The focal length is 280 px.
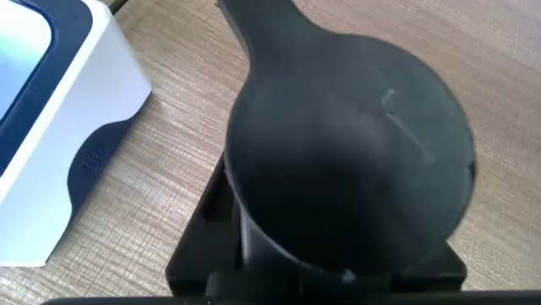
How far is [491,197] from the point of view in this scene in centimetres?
19.3

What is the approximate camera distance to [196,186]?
158 millimetres

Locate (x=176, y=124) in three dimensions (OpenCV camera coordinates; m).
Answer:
(-0.057, -0.016, 0.167)

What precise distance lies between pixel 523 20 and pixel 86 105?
336 millimetres

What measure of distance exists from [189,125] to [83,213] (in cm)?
7.3

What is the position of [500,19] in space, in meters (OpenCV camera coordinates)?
(0.196, -0.112, 0.235)

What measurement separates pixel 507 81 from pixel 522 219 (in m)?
0.11

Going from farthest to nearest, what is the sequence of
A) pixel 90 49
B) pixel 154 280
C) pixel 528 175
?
pixel 528 175, pixel 154 280, pixel 90 49

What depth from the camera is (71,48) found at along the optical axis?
100 millimetres

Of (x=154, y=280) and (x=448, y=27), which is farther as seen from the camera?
(x=448, y=27)

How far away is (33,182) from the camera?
0.10m

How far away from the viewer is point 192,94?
6.82 inches

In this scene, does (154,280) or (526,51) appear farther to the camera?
(526,51)

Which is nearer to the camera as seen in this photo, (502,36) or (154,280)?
(154,280)

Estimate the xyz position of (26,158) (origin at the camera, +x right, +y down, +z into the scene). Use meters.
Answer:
(-0.085, 0.002, 0.095)

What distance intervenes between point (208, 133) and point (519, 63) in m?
0.26

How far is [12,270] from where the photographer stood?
0.429ft

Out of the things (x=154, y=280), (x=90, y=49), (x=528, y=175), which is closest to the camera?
(x=90, y=49)

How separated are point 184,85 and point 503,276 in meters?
0.24

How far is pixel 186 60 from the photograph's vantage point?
17.9 centimetres

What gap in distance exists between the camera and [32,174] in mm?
100

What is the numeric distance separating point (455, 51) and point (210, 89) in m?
0.19

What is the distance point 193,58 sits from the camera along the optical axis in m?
0.18
